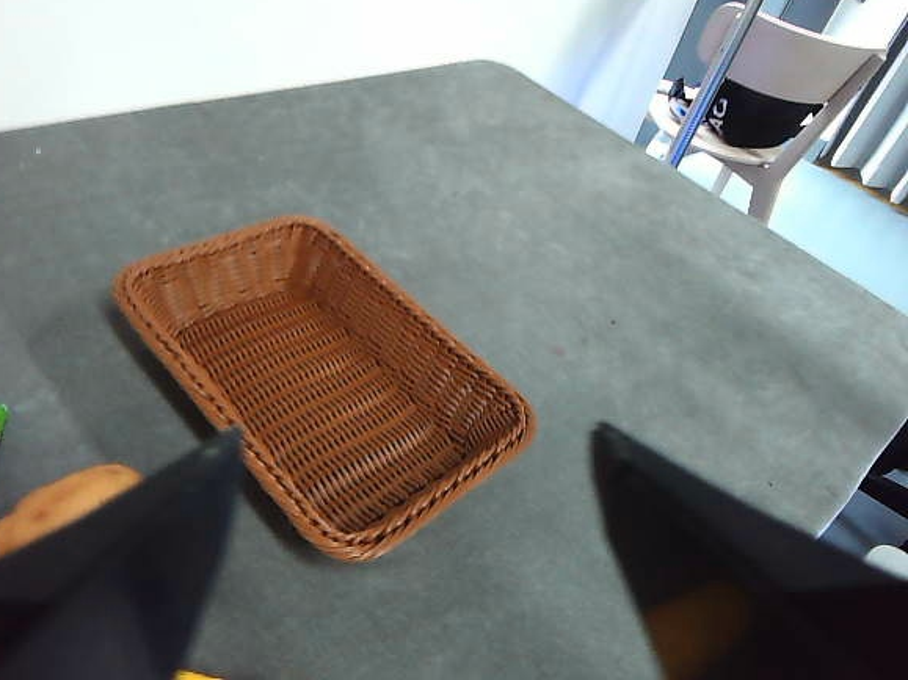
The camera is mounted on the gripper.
Would shoving the tan potato leftward bring it closer to the middle of the picture?
Answer: no
In a left-right flipped copy of this image, is the tan potato to the left or right of the gripper?
Answer: right
